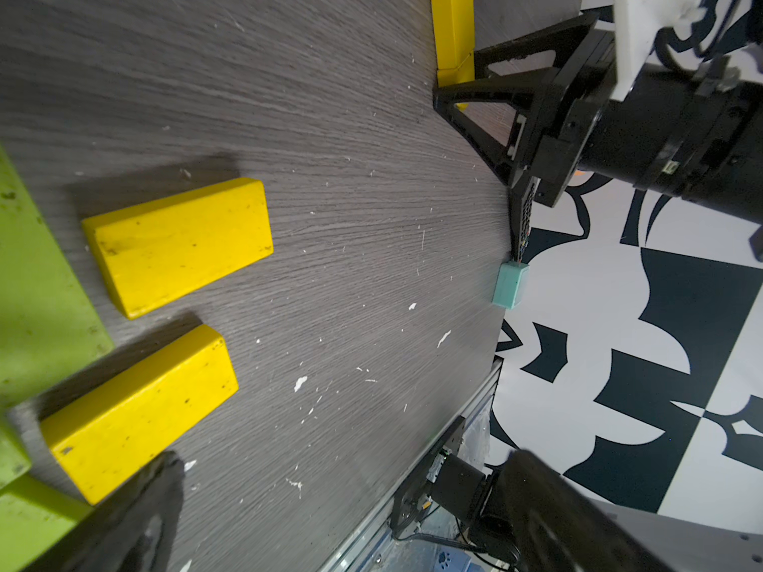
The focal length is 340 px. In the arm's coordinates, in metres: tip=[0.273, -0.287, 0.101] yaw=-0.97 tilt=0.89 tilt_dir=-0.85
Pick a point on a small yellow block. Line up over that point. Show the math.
Small yellow block: pixel (458, 37)
Where the gripper would land: (204, 373)
Offset right in the image ≈ 0.197 m
Offset up in the image ≈ 0.139 m
Image right, in the arm's axes = (cos(yaw), sin(yaw)) = (cos(-0.97), sin(-0.97)) = (0.565, -0.825)
Image up, in the arm's axes = (-sin(yaw), cos(yaw)) = (0.825, 0.565)
Move = offset right * image right + offset up * image up = 0.197 * (0.565, -0.825) + 0.139 * (0.825, 0.565) = (0.226, -0.084) m
Target = tip + move = (0.273, -0.287) + (0.226, -0.084) = (0.499, -0.371) m
Length of the move = sqrt(0.226^2 + (-0.084)^2) = 0.241 m
Lined up already (within 0.02 m)? 0.241 >= 0.02, so no
